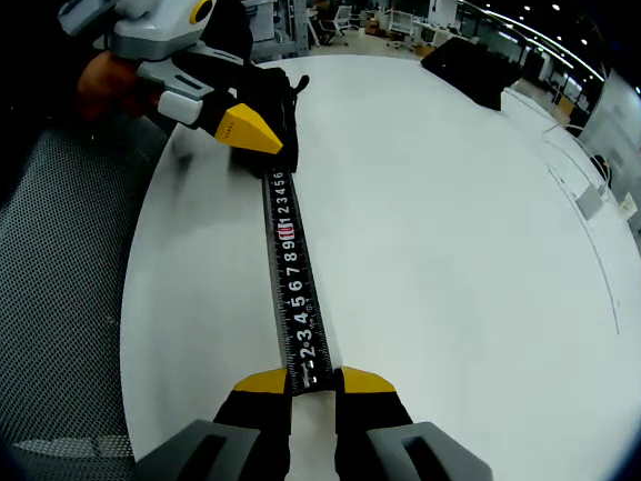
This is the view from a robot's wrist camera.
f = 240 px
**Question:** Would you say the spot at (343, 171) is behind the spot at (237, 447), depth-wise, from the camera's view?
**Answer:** yep

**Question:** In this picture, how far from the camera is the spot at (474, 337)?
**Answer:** approximately 5.0 inches

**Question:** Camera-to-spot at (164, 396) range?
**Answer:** approximately 4.3 inches

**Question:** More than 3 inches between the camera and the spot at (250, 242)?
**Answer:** yep

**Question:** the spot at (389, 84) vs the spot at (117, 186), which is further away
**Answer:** the spot at (389, 84)

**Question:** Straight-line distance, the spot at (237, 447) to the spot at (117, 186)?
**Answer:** approximately 11.1 inches

